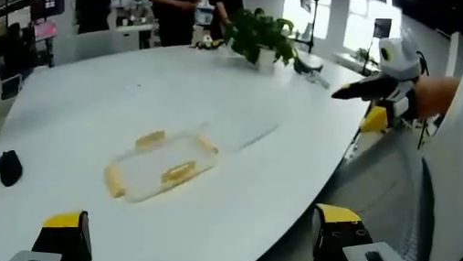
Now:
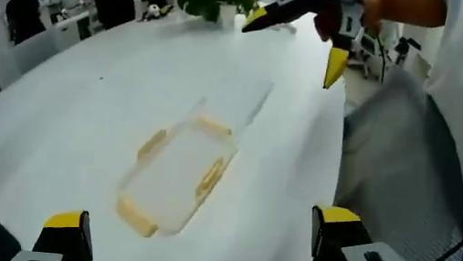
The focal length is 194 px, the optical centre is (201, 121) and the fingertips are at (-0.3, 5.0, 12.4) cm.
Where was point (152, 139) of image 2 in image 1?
[150, 135]
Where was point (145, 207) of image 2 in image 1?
[123, 178]
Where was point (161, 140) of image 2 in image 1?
[157, 140]
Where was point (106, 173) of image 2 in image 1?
[108, 149]
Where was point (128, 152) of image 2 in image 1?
[130, 140]
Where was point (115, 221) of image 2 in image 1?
[98, 179]
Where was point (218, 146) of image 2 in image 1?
[200, 157]
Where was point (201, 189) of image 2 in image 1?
[167, 178]
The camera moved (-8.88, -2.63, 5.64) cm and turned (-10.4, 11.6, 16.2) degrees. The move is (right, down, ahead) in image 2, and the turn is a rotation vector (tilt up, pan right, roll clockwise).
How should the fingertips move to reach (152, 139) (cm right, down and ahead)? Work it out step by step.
In image 1: (150, 135)
Lens distortion: small
With the camera's turn undone = (150, 135) rotated by (10.4, -11.6, -16.2) degrees = (107, 120)
Shift in x = 107 - 152 = -45 px
Pixels from centre = 107 - 201 = -94 px
Depth = (focal length * move right - pixels from centre * move ahead) / shift = (194 * (-8.88) - (-94) * 5.64) / (-45) = (-1722.72 - (-530.16)) / (-45) = -1192.56 / (-45) = 26.5 cm
Right of the camera = (x - centre x) * depth / focal length = (152 - 201) * 26.5 / 194 = -6.7 cm
Down from the camera = (y - centre y) * depth / focal length = (139 - 121) * 26.5 / 194 = 2.5 cm
Offset = (right, down, depth) - fingertips = (-6.7, 2.5, 26.5) - (-0.3, 5.0, 12.4) = (-6.4, -2.5, 14.1) cm
Between the fingers? no
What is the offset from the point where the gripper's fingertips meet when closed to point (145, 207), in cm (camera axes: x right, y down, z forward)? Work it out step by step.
In image 1: (123, 178)
Lens distortion: large, but it mostly cancels out here
With the camera's turn undone = (123, 178) rotated by (10.4, -11.6, -16.2) degrees = (94, 171)
Shift in x = 94 - 145 = -51 px
Pixels from centre = 94 - 201 = -107 px
Depth = (focal length * move right - pixels from centre * move ahead) / shift = (194 * (-8.88) - (-107) * 5.64) / (-51) = (-1722.72 - (-603.48)) / (-51) = -1119.24 / (-51) = 21.9 cm
Right of the camera ~ -6.9 cm
Down from the camera ~ 10.7 cm
Offset = (right, down, depth) - fingertips = (-6.9, 10.7, 21.9) - (-0.3, 5.0, 12.4) = (-6.6, 5.7, 9.5) cm
Between the fingers? no
